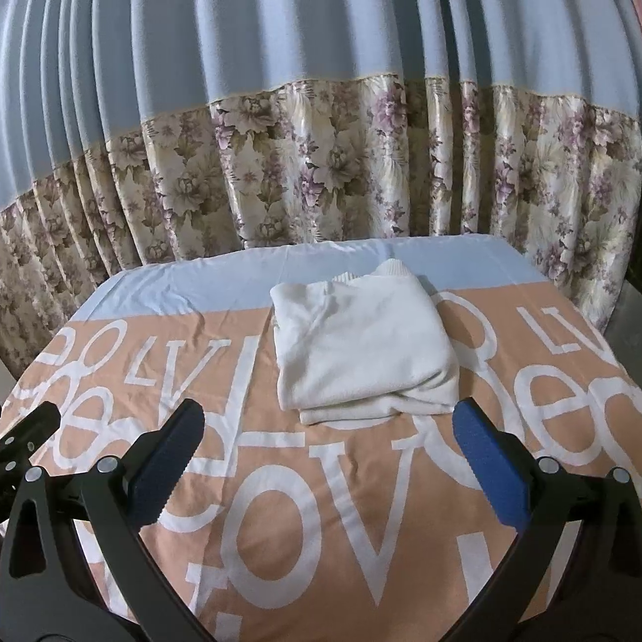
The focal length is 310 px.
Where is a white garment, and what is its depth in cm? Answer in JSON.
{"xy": [365, 346], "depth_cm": 31.3}
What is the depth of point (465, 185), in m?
0.70
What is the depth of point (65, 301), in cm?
100.8
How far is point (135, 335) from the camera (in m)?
0.46
